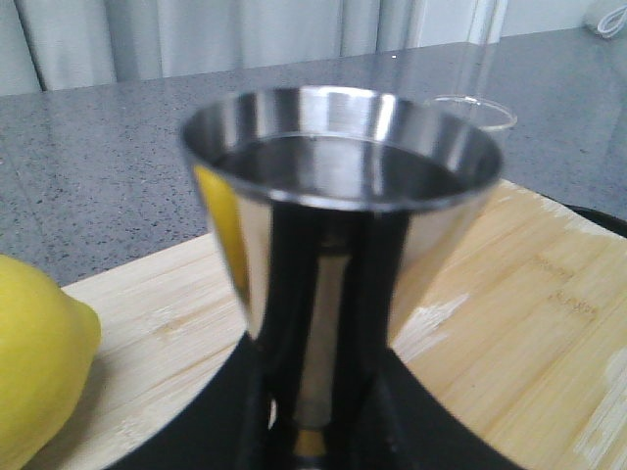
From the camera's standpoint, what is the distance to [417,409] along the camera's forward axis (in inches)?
2.92

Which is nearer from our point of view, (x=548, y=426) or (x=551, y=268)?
(x=548, y=426)

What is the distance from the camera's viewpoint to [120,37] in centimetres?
50.2

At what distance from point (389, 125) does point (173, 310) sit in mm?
144

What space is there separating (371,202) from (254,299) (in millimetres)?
39

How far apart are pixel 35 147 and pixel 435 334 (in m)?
0.321

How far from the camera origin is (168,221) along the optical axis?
0.297 m

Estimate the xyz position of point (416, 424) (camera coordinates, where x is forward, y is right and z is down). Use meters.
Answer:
(0.071, 0.015, 0.031)

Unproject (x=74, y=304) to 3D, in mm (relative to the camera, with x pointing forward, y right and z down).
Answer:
(150, -74, 27)

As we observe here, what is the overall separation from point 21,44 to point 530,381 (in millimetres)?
484

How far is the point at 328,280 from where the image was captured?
6.2 cm

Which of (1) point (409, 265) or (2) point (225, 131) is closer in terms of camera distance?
(1) point (409, 265)

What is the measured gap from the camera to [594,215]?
31.7 cm

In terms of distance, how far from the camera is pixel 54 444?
153 mm

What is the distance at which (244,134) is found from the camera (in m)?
0.097

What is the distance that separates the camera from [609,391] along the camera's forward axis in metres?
0.189

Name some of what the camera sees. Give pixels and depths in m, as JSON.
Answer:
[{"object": "yellow lemon", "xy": [40, 363], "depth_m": 0.121}, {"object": "board", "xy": [528, 343], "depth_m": 0.207}, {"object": "jigger", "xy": [339, 206], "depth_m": 0.055}]

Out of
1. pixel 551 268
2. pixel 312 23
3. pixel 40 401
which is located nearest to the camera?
pixel 40 401
